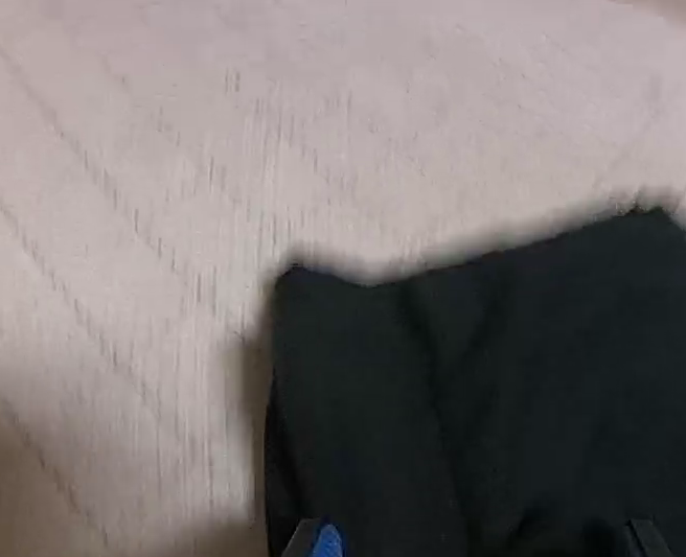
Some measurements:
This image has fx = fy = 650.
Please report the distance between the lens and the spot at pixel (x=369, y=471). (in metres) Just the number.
0.137
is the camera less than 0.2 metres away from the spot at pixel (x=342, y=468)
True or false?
True.
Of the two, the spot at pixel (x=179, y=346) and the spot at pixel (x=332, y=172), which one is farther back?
spot at pixel (x=332, y=172)
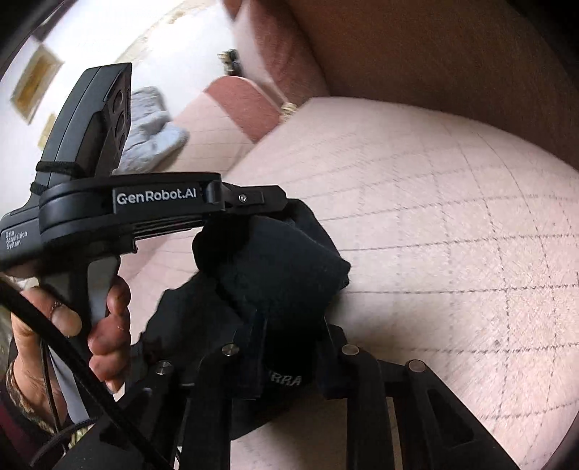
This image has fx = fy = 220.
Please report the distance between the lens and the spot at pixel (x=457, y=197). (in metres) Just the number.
0.133
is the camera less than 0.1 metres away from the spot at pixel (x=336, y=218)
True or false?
False.
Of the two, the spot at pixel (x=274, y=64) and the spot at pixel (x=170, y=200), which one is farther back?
spot at pixel (x=274, y=64)
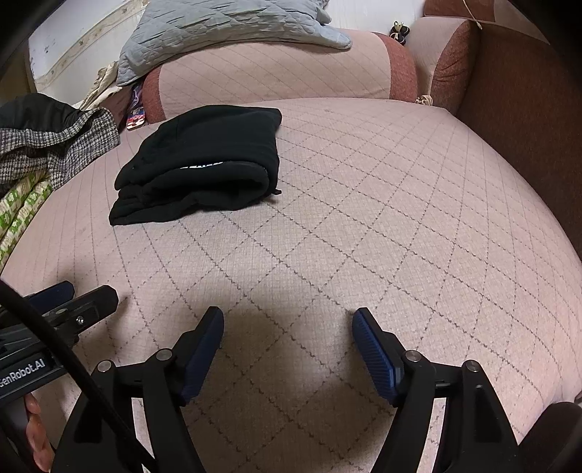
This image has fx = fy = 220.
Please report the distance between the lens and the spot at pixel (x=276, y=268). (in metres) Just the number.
0.150
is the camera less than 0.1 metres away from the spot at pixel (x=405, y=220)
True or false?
False.
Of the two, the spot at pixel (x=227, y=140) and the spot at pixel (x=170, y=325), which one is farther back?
spot at pixel (x=227, y=140)
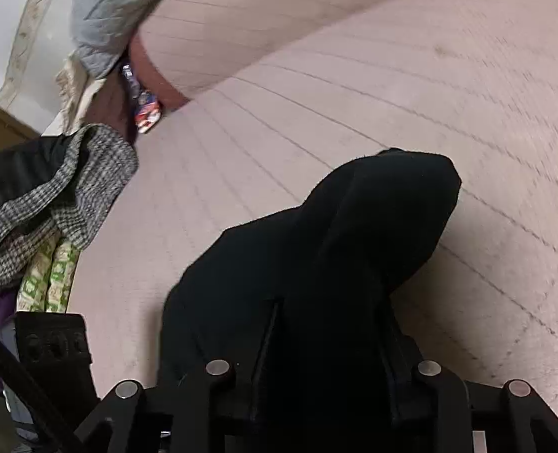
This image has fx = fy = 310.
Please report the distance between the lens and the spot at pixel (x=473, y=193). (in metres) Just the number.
0.140
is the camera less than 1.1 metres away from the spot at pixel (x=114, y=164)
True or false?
True.
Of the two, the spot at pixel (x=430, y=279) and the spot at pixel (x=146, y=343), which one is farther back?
spot at pixel (x=146, y=343)
